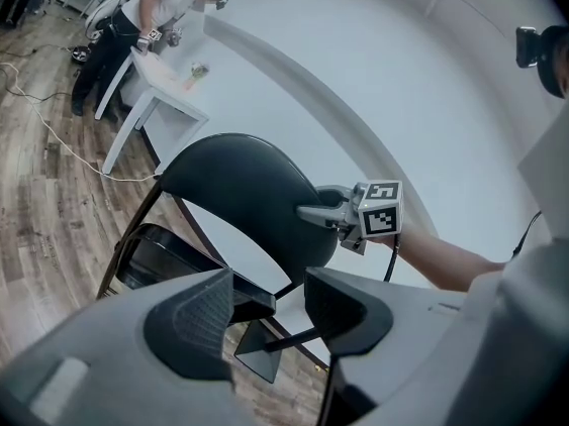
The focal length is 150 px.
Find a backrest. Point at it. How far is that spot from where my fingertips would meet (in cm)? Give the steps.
Where the fingertips would meet: pixel (278, 265), depth ≈ 11.0 cm
Backrest: pixel (239, 177), depth ≈ 27.9 cm
Forward = object depth - fingertip depth = 27.9 - 11.0 = 16.9 cm
Right of the fingertips ≈ -6.2 cm
Down from the fingertips ≈ -8.7 cm
Distance = √(forward² + right² + down²) = √(16.9² + (-6.2)² + (-8.7)²) = 20.0 cm
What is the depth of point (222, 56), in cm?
114.2
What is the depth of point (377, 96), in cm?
74.7
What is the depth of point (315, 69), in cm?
82.3
